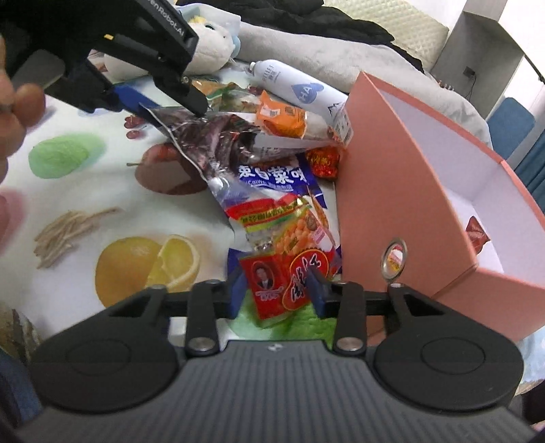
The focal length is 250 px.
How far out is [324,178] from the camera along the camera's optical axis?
28.2 centimetres

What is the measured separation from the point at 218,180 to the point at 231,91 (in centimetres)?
18.8

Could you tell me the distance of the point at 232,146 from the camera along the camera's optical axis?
213 millimetres

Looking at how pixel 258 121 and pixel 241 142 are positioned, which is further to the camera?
pixel 258 121

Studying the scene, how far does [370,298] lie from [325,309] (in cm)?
1.8

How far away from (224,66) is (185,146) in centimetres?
35.9

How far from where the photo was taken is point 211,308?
0.074 meters

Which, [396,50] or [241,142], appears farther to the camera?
[396,50]

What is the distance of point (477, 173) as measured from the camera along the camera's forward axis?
355 mm

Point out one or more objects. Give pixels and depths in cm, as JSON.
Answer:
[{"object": "red snack packet", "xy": [276, 274], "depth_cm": 15.3}, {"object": "dark foil snack bag", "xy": [211, 143], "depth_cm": 20.1}, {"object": "orange box", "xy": [392, 177], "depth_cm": 16.1}, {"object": "blue-and-white bag", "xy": [273, 174], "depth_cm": 23.5}, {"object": "peanut bag", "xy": [283, 222], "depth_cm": 17.8}]

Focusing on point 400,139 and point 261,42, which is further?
point 261,42

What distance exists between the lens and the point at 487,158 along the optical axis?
329 mm

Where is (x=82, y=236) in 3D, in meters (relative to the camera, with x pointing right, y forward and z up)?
(-0.150, 0.152, -0.019)

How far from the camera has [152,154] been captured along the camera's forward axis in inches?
9.24

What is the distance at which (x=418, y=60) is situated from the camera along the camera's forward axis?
3.552 feet

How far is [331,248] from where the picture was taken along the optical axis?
19.9 centimetres

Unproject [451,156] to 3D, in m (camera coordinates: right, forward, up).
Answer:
(0.295, 0.346, 0.093)

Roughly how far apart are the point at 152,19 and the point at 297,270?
16.8 centimetres
